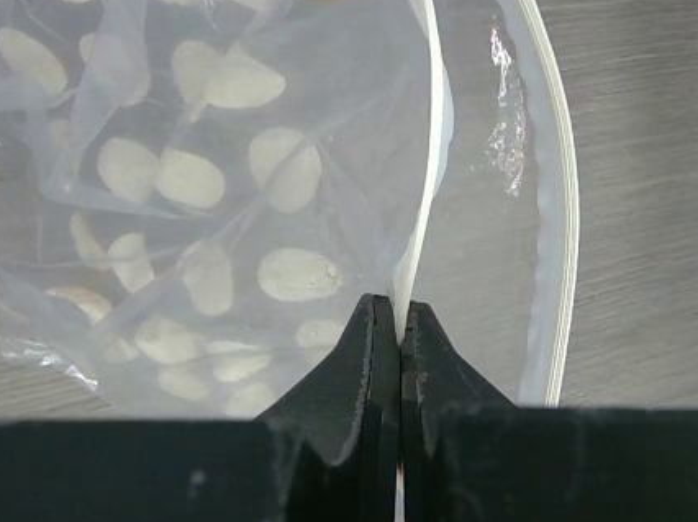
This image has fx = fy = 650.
The camera sees point (13,403) at a depth of 336 mm.
The depth of point (7,13) minus the depth of point (433,405) comes out to 212 mm.
Comparing point (203,279) with point (433,275), the nearer to the camera is point (203,279).
In camera coordinates, point (610,279) has a depth of 422 mm.
Point (171,105) is at a depth of 320 mm.
The distance of point (433,405) from point (13,403) is about 312 mm.
